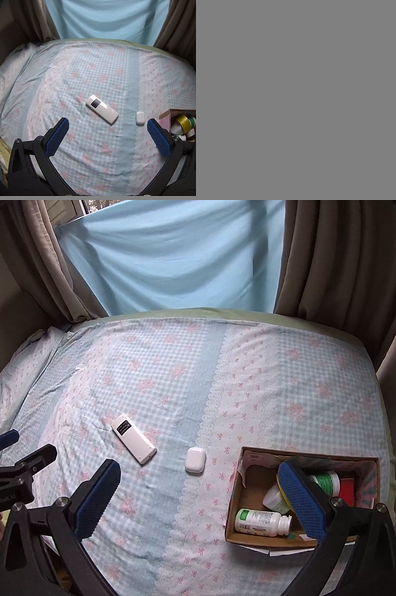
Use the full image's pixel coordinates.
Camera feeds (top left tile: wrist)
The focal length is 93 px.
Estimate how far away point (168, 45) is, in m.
0.641
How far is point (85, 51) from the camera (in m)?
0.630
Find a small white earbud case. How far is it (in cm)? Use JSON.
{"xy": [140, 118], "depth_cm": 40.7}
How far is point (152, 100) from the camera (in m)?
0.461
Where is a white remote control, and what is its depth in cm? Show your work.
Pixel: (101, 111)
Edge pixels: (88, 98), (115, 119)
Span in the image = sqrt((115 - 88)^2 + (119 - 98)^2) = 34 px
True span: about 16.5 cm
Depth = focal length * true span / span in the image = 93 * 16.5 / 34 = 45.1 cm
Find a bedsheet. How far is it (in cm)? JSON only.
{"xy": [93, 78], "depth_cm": 51.8}
